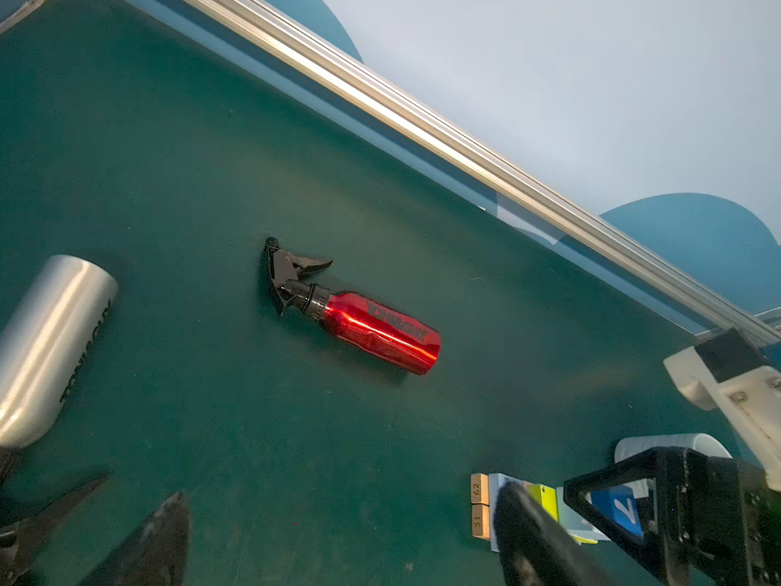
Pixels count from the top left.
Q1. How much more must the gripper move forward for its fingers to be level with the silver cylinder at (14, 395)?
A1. 4.0 inches forward.

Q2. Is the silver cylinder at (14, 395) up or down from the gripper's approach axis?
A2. Down.

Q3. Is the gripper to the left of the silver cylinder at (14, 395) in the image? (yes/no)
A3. no

